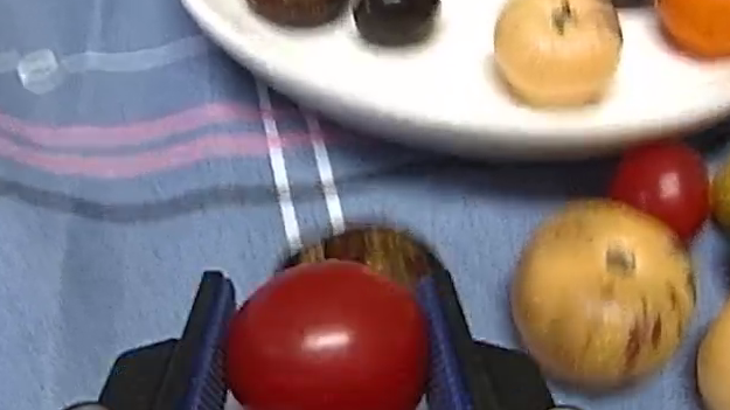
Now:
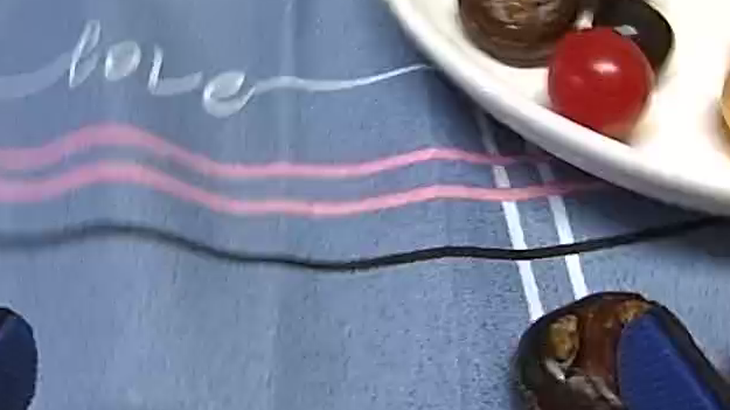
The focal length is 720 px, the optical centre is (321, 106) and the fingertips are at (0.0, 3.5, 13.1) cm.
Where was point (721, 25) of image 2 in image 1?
out of view
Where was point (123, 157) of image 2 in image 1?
out of view
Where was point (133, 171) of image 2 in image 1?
out of view
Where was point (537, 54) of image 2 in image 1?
[311, 20]
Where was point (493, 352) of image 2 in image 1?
[251, 279]
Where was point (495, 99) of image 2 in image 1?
[262, 64]
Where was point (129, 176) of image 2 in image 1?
out of view
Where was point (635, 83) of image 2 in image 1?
[396, 41]
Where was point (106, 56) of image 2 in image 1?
out of view
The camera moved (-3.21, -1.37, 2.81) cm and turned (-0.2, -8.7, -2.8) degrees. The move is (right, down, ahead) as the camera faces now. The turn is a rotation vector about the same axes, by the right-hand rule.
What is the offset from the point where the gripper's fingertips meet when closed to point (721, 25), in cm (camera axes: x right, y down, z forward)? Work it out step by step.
Same point in image 1: out of view, so can't triangulate
Estimated depth ≈ 23.5 cm
Right of the camera ≈ 14.8 cm
Down from the camera ≈ -3.0 cm
From the fingertips = (right, down, depth) - fingertips = (14.8, -3.0, 23.5) - (0.0, 3.5, 13.1) = (14.8, -6.5, 10.4) cm
Would closing now pinch that exact spot? no
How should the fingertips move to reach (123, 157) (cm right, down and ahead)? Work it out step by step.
Same point in image 1: out of view, so can't triangulate
Estimated depth ≈ 20.2 cm
Right of the camera ≈ -5.7 cm
Down from the camera ≈ 1.5 cm
From the fingertips = (right, down, depth) - fingertips = (-5.7, 1.5, 20.2) - (0.0, 3.5, 13.1) = (-5.7, -2.0, 7.1) cm
Would closing now pinch that exact spot? no
